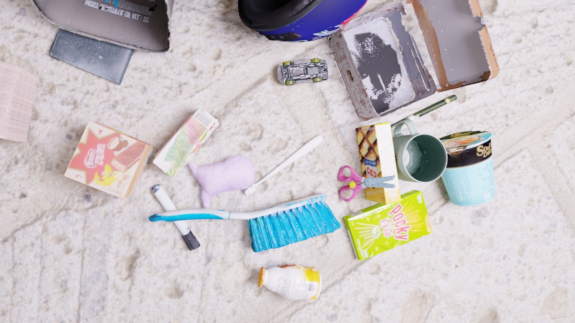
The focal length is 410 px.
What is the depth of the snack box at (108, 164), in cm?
66.0
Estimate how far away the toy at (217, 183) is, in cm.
71.2
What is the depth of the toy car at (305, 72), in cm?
73.4
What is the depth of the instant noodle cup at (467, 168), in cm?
76.5
